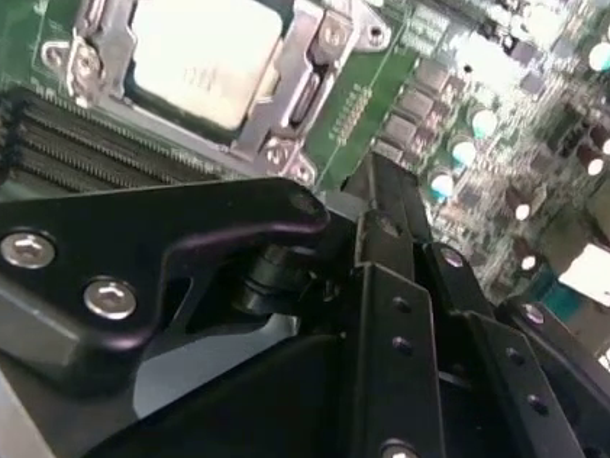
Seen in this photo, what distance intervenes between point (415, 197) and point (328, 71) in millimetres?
67

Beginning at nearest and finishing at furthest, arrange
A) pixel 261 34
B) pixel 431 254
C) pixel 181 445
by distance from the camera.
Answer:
pixel 181 445, pixel 431 254, pixel 261 34

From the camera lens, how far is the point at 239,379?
0.246ft

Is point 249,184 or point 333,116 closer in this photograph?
point 249,184

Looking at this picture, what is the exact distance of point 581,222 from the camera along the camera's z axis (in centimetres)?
19.6

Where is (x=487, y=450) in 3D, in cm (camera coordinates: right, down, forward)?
(2.6, 3.1, 8.0)

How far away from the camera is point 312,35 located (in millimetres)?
183

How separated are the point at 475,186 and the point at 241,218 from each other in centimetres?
13.5

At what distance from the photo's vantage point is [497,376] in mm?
86

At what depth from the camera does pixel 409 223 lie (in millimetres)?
131

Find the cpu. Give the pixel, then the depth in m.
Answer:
(203, 38), 0.186 m

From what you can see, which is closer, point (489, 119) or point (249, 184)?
point (249, 184)

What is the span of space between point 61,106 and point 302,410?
6.97 inches

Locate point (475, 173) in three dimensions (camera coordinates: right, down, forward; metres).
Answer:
(0.063, -0.020, 0.206)

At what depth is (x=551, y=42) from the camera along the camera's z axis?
0.593ft

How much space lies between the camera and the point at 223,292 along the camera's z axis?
10.8 centimetres

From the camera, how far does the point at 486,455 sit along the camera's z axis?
7.9 centimetres
